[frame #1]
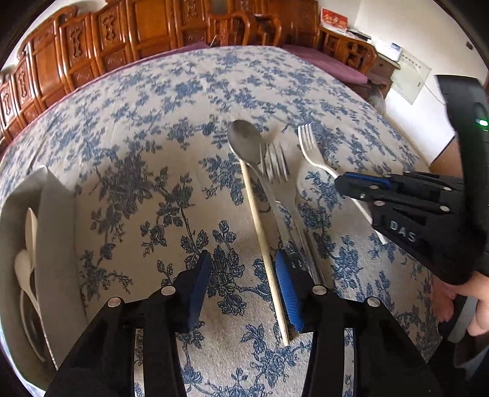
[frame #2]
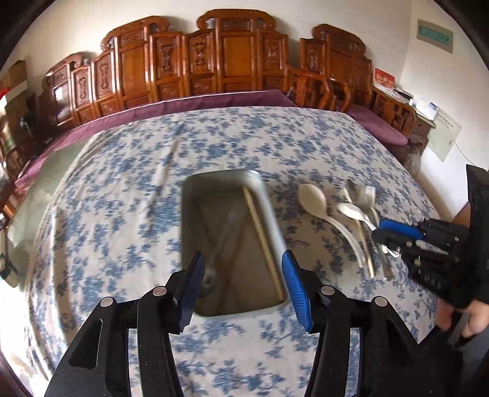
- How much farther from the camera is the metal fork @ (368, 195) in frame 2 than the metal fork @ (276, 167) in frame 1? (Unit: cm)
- 15.9 cm
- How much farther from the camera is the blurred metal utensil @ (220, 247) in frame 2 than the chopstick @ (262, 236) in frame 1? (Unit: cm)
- 12.5 cm
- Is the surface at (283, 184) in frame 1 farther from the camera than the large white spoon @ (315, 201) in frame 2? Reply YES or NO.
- NO
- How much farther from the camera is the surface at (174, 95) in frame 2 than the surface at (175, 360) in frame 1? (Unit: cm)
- 99.2 cm
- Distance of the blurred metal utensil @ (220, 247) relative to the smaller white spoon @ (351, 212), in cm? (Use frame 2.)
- approximately 23.2 cm
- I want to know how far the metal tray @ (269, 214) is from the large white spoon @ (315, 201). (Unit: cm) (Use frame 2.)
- approximately 10.3 cm
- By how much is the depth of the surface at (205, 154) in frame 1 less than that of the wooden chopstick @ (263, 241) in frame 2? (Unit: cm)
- 9.3 cm
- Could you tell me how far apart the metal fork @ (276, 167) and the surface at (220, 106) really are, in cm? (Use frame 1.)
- approximately 12.8 cm
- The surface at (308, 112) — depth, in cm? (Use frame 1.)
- approximately 23.8 cm
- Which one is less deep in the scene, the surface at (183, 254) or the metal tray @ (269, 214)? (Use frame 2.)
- the surface at (183, 254)
